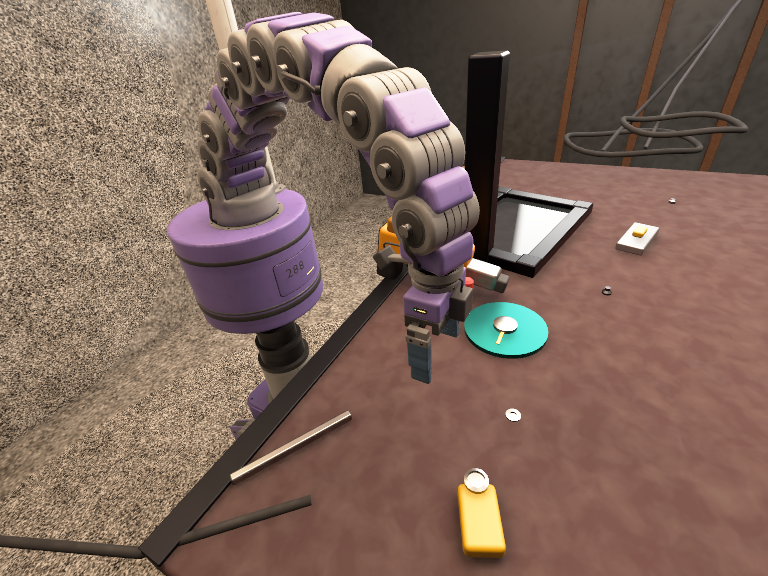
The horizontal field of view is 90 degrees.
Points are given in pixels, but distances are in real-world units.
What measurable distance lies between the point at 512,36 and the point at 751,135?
1609 mm

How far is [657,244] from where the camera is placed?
1.117m

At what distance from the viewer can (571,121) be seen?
2.779 meters

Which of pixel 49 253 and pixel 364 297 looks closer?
pixel 49 253

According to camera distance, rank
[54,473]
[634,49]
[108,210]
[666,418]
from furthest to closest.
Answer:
[634,49] → [108,210] → [54,473] → [666,418]

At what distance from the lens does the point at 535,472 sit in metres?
0.604

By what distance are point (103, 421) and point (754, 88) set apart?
3.947 metres

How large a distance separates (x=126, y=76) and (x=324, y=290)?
152.1 cm

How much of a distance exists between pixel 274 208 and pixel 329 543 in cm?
70.3

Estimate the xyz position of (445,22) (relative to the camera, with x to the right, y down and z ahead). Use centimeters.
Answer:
(44.8, -193.3, 282.0)

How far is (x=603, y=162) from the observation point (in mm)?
2822

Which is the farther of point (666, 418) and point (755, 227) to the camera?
point (755, 227)

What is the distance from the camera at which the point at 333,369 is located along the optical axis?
2.696ft

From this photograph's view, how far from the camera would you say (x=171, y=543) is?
557 mm

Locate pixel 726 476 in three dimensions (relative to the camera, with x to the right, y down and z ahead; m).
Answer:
(0.508, 0.280, 0.575)

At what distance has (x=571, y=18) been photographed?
2.475 metres

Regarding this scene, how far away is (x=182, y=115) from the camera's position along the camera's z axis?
2.159m

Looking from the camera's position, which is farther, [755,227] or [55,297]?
[55,297]

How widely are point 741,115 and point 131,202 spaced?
11.626ft

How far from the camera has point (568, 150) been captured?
2.888 meters

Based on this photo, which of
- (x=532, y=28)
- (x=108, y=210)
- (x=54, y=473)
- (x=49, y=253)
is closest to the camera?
(x=54, y=473)

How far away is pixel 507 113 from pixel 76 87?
264.9 cm

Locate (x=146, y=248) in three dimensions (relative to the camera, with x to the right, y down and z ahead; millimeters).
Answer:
(-1310, -218, 2137)
